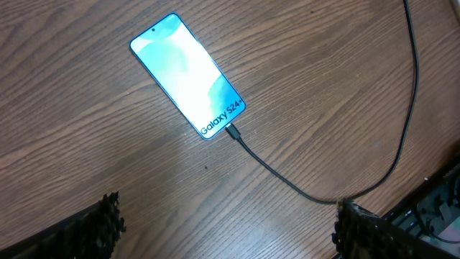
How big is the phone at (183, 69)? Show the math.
True span ≈ 15.7 cm
Edge pixels: (150, 27), (227, 124)
Apparent span = √((227 - 150)² + (124 - 27)²) = 124 px
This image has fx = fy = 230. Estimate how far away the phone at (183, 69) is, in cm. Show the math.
Depth = focal length × true span / apparent span = 230 × 15.7 / 124 = 29.1 cm
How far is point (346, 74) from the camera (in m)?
0.372
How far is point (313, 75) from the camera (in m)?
0.358
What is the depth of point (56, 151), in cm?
27.6
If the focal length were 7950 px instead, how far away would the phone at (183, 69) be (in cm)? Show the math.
Depth = focal length × true span / apparent span = 7950 × 15.7 / 124 = 1006.6 cm
